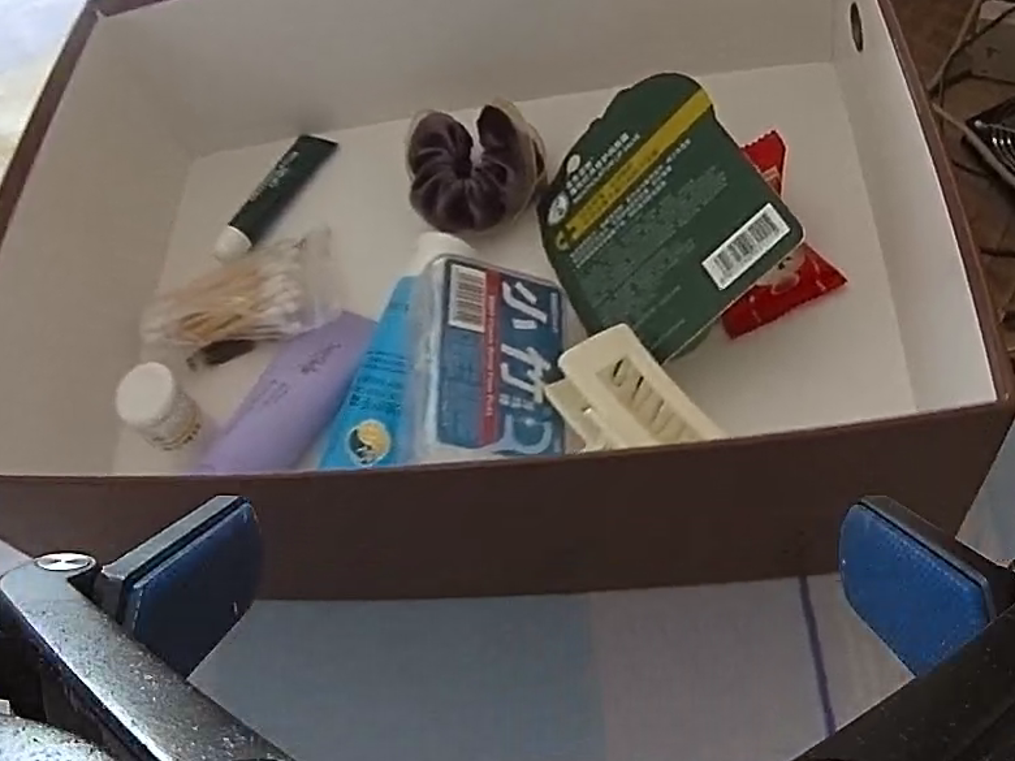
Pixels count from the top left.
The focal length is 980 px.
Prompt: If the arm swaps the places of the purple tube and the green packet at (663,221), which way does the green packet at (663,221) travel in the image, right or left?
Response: left

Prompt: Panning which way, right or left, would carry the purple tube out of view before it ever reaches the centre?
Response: right

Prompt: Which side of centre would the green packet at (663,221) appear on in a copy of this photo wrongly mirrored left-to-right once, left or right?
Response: left

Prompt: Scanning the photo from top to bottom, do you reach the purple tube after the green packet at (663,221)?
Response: yes

